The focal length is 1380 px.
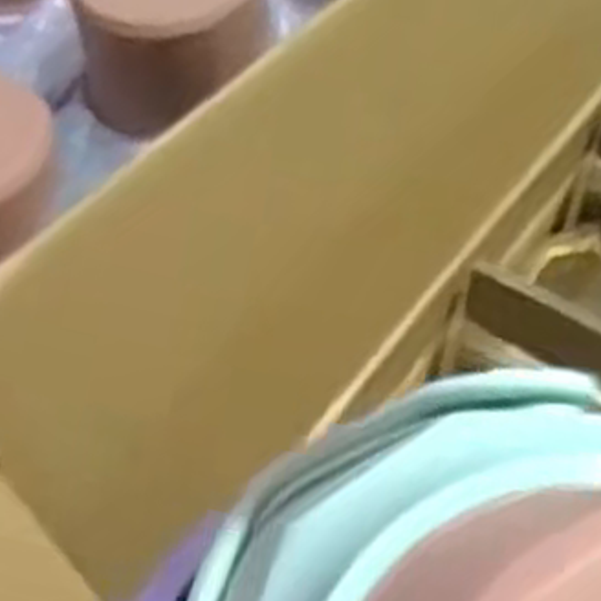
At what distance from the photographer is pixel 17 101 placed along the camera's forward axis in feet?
2.233

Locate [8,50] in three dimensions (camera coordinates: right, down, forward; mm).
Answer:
(-176, -151, 826)

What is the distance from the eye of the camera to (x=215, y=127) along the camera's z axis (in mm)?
686

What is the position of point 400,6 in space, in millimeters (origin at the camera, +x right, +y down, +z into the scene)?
(54, -159, 753)

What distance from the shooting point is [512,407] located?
329mm

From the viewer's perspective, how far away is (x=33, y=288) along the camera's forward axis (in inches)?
24.74

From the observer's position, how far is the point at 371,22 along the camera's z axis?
2.424 ft

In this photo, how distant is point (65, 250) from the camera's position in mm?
637

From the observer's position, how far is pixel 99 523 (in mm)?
746

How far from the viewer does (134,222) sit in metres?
0.671

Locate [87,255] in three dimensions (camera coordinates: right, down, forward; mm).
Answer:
(-101, -21, 651)

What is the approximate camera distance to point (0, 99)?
678 mm

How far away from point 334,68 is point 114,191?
0.154 metres
